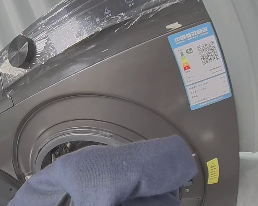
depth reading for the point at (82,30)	8.2 in
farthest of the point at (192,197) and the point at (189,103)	The point at (192,197)
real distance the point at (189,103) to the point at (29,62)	10.6 in
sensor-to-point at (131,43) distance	8.5 in
